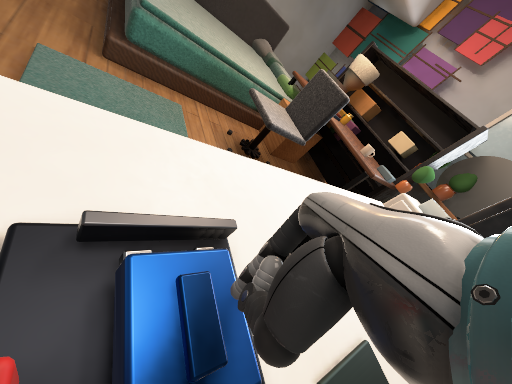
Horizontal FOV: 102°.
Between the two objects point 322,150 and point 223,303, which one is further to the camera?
point 322,150

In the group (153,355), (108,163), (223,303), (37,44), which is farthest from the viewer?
(37,44)

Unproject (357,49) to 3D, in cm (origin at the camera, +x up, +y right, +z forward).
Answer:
(218.1, 155.3, 318.1)

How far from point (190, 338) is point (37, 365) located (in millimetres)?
106

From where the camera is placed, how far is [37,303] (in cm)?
16.0

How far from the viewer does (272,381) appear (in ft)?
0.83

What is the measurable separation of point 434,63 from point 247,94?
225.6 centimetres

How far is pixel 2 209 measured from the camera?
7.54 inches

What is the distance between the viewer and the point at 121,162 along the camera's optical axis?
29.9 cm

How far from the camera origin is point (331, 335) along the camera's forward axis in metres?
0.36

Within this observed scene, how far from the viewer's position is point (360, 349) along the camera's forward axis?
0.37 metres

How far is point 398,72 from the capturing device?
245.6 centimetres

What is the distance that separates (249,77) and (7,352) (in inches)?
93.00

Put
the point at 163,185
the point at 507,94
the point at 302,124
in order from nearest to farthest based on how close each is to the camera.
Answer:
1. the point at 163,185
2. the point at 302,124
3. the point at 507,94

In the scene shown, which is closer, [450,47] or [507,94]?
[507,94]

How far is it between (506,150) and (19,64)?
3.74 m

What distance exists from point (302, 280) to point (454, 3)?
3.92 metres

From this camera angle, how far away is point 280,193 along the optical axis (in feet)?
1.77

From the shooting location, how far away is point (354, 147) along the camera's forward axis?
190.0cm

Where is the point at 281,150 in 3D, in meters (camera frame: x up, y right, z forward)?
(0.493, 0.303, 2.469)

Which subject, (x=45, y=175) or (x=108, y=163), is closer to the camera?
(x=45, y=175)

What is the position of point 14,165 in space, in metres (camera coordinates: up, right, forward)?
(0.028, -0.252, 0.217)

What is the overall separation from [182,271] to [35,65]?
1.69 meters
